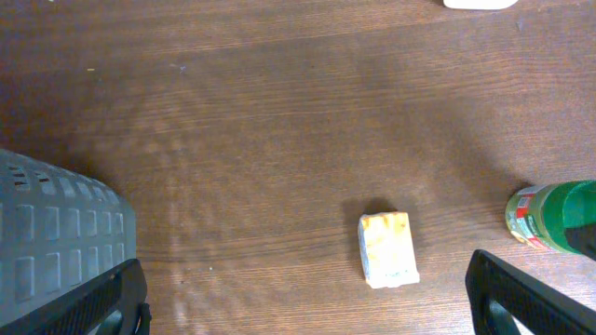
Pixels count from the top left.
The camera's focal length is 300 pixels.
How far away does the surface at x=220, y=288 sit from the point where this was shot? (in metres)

roughly 0.350 meters

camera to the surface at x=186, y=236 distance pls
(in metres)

roughly 0.363 meters

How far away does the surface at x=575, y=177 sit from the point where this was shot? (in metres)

roughly 0.346 meters

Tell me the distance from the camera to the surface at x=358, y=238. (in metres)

roughly 0.349 meters

